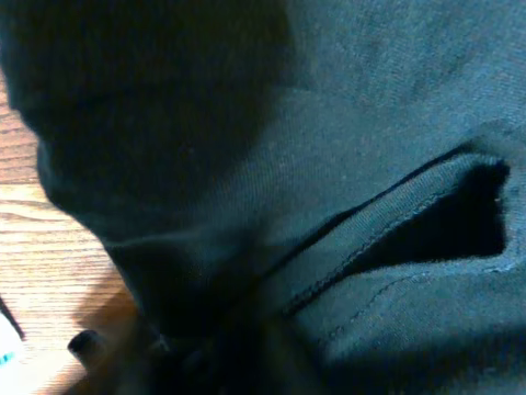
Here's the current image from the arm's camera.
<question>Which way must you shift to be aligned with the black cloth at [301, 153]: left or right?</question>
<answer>Should be right.</answer>
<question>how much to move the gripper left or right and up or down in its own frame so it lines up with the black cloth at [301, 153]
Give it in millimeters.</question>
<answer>Move 22 millimeters right and 44 millimeters up.</answer>
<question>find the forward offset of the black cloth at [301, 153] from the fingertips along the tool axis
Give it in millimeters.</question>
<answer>About 12 millimeters along the axis.</answer>
